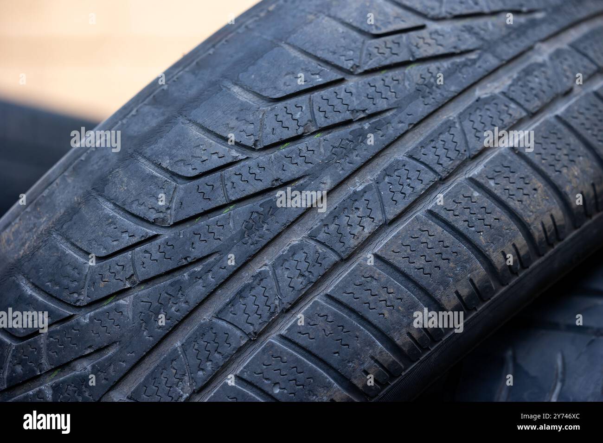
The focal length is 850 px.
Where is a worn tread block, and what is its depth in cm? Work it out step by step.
Position in the image: (438, 264)
Opposite edges: (395, 234), (488, 298)
Size in pixels = sqrt((488 - 395)^2 + (298 - 234)^2) = 113 px
True size ≈ 4.3 cm
Depth = focal length * true size / size in pixels = 850 * 4.3 / 113 = 32.3 cm
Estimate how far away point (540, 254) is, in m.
0.339
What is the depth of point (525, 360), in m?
0.351
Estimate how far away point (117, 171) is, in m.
0.328
